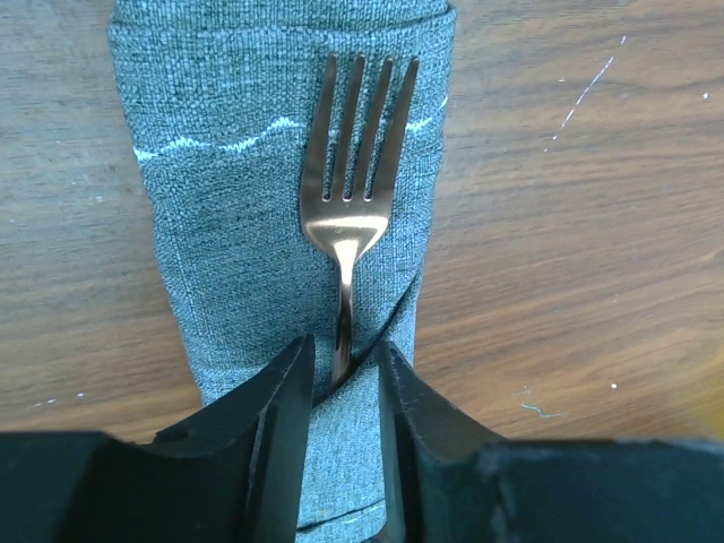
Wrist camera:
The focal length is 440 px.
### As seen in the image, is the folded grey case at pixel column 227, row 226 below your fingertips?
No.

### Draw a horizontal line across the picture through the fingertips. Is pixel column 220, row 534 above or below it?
In the picture, pixel column 220, row 534 is below the fingertips.

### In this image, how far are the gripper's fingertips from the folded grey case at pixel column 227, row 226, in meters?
I estimate 0.055 m.

